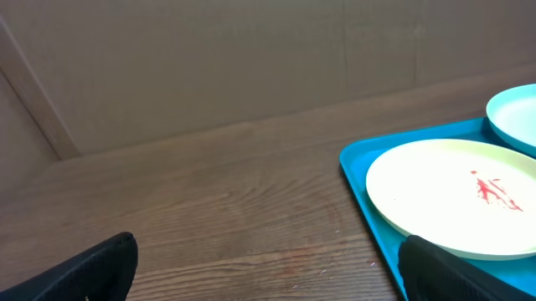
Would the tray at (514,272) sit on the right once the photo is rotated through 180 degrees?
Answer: No
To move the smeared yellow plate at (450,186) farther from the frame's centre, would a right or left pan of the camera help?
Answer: Left
